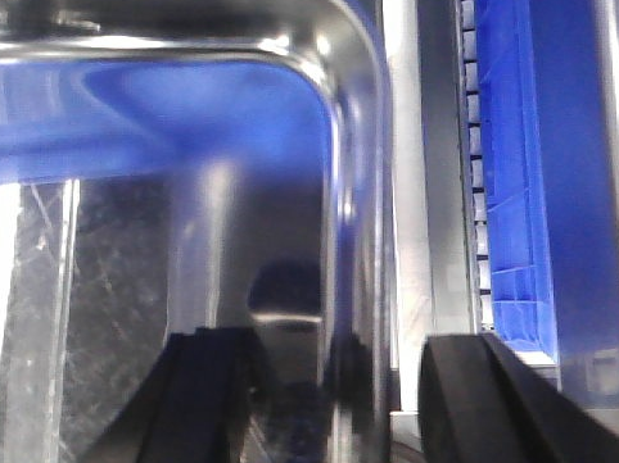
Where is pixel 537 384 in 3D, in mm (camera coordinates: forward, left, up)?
(96, -34, -23)

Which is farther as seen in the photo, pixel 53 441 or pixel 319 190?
pixel 53 441

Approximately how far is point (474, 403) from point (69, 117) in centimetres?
10.8

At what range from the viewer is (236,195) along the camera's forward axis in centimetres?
14.4

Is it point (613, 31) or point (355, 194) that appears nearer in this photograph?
point (613, 31)

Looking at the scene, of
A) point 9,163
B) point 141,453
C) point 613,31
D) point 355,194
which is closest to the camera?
point 141,453

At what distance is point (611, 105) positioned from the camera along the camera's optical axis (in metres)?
0.104

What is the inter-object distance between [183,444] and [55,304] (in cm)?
8.9

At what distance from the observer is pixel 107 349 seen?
0.157 m

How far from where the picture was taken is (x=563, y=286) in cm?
12.3

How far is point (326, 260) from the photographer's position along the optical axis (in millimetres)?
135

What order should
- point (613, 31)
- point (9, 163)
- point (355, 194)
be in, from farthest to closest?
point (9, 163) → point (355, 194) → point (613, 31)

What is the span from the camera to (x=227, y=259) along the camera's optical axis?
14.4 centimetres

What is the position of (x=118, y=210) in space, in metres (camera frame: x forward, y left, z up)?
(0.154, 0.046, 0.005)

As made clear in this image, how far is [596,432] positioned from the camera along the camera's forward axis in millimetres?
83

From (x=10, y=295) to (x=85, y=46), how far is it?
0.226 ft

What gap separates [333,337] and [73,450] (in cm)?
7.7

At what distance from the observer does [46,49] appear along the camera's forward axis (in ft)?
0.451

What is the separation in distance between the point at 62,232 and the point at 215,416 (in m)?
0.086

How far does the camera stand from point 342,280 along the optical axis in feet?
0.436

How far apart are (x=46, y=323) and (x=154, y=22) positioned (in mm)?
81

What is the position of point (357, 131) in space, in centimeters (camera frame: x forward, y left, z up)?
(13.0, -1.0, 2.1)
